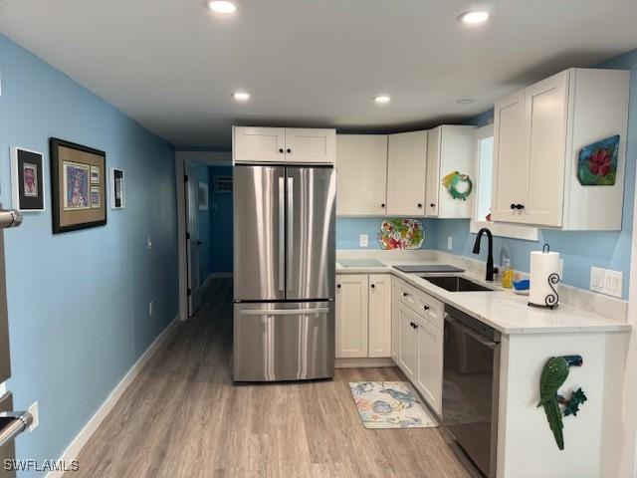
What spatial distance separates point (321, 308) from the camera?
347cm

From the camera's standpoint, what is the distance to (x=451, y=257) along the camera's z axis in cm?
387

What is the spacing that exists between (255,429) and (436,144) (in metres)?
2.66

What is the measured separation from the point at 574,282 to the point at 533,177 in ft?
2.12

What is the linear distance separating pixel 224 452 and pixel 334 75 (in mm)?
2333

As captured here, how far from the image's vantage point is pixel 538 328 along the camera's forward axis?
1.94m

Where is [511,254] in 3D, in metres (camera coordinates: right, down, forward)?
(1.41, 0.11, 3.03)

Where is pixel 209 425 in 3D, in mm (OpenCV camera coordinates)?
(-745, 1277, 2838)

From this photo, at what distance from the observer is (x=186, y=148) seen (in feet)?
17.0

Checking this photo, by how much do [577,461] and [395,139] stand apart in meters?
2.80

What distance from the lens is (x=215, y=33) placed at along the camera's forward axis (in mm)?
1797

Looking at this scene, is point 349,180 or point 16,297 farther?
point 349,180

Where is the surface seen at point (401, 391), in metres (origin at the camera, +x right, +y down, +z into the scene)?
(0.67, 1.23, 3.34)

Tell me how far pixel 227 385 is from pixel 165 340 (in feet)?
4.67

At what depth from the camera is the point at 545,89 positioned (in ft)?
7.12

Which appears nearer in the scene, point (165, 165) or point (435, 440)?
point (435, 440)

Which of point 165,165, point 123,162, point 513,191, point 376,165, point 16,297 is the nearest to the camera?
point 16,297

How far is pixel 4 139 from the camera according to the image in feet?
5.93

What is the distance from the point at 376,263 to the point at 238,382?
1640 mm

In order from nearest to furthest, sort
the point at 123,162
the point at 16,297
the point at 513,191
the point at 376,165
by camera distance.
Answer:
the point at 16,297 < the point at 513,191 < the point at 123,162 < the point at 376,165

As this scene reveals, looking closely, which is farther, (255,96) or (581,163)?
(255,96)

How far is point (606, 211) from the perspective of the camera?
2.06 m

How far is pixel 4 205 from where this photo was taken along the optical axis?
5.89 ft
